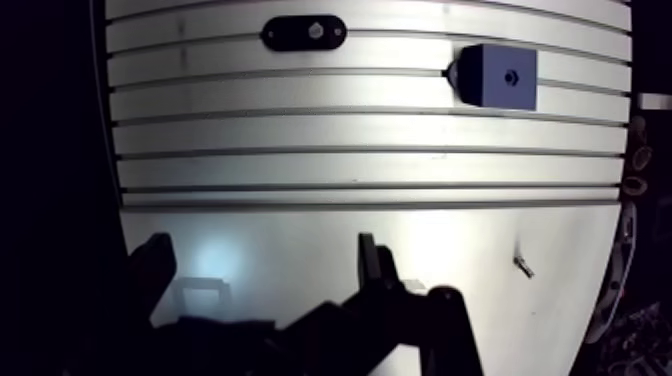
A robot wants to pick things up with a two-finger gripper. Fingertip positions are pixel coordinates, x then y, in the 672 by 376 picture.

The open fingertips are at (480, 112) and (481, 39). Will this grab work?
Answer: Yes

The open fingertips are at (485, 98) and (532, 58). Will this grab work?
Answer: No

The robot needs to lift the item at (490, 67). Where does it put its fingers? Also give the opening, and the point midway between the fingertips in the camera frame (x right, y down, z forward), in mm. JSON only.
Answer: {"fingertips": [[492, 112], [493, 40]], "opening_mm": 90, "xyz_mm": [197, -149, 422]}

